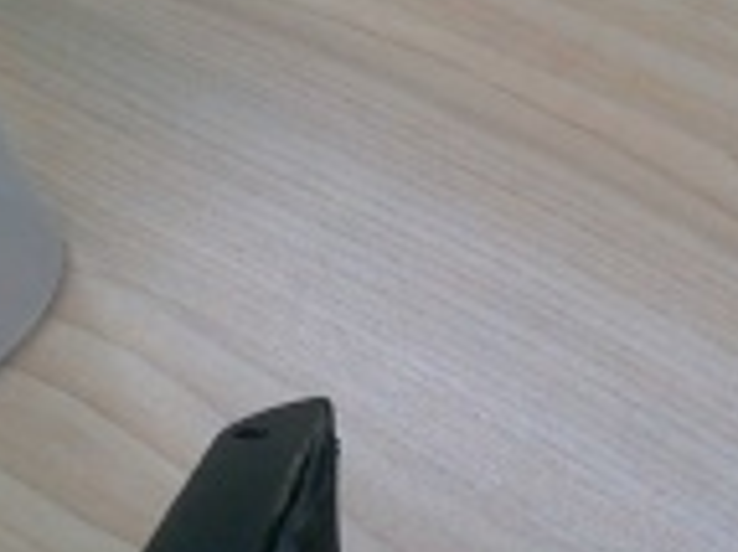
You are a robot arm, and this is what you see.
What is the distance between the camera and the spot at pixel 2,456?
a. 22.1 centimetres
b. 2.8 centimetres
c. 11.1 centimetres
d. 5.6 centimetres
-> a.
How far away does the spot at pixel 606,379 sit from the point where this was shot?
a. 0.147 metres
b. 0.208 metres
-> b.
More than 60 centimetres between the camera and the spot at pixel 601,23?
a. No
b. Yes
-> a.
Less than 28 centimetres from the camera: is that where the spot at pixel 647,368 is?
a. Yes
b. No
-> a.
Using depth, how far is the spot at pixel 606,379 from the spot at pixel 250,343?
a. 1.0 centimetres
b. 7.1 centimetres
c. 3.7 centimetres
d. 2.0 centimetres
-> b.
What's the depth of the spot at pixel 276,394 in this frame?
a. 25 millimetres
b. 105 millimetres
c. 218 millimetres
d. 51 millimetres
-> c.
